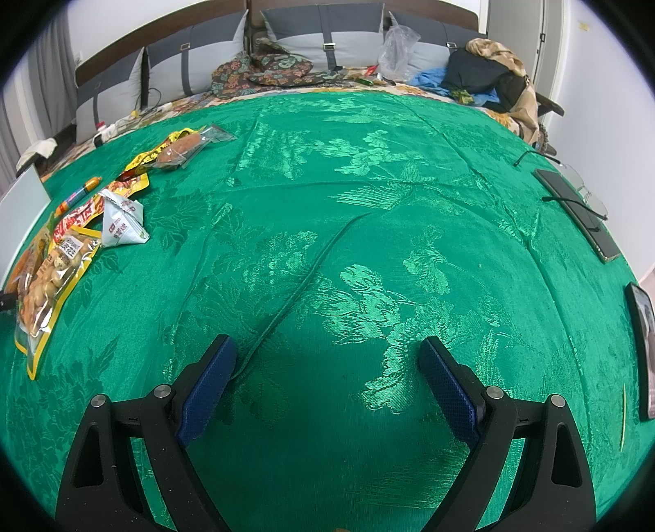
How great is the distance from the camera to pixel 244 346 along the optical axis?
117 millimetres

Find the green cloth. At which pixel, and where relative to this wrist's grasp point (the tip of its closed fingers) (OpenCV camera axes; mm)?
(368, 205), offset (33, -85, 51)

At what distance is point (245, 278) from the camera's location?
0.142 metres

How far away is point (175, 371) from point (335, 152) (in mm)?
232

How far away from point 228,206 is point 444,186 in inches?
7.28

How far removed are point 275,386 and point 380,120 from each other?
343mm

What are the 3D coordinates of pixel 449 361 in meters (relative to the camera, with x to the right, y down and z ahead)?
(0.050, 0.036, 0.085)

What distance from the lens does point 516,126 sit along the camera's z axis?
662 mm

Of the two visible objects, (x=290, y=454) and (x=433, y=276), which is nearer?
(x=290, y=454)

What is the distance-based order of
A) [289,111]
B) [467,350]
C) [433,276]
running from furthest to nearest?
[289,111], [433,276], [467,350]

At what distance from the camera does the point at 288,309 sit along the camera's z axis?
0.425 feet

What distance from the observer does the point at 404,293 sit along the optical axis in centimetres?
13.4

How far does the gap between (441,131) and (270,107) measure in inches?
10.77

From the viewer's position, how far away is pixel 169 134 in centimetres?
32.6

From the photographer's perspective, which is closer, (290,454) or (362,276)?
(290,454)

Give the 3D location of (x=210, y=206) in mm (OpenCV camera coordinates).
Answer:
(-91, -52, 186)

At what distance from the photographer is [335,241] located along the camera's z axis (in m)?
0.158

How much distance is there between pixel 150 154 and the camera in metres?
0.247
